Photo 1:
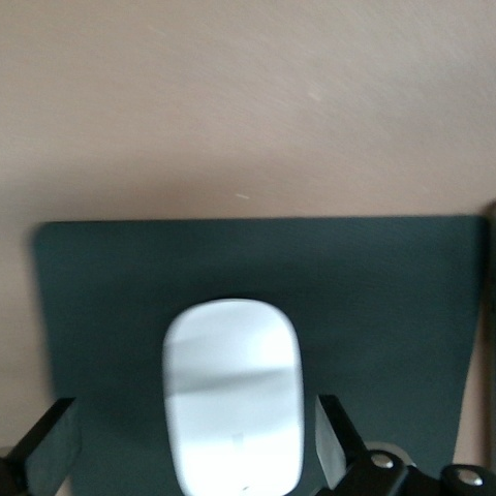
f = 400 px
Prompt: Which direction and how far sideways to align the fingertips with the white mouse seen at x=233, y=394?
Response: right: 14 mm

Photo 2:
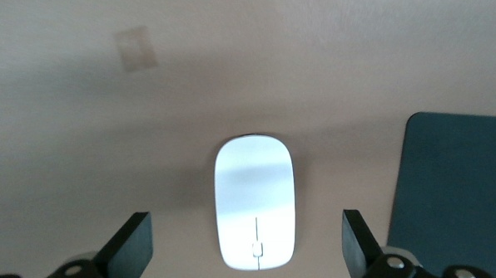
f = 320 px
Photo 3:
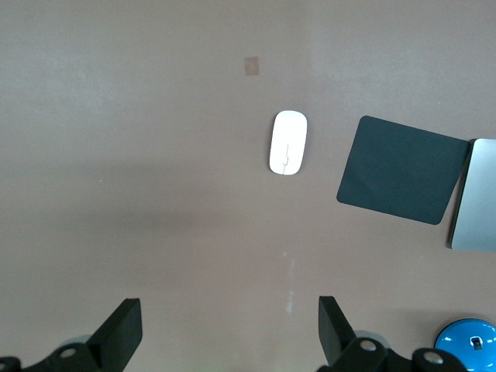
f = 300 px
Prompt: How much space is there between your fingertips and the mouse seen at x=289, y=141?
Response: about 395 mm

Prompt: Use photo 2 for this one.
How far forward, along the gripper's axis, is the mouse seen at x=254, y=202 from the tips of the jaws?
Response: about 73 mm

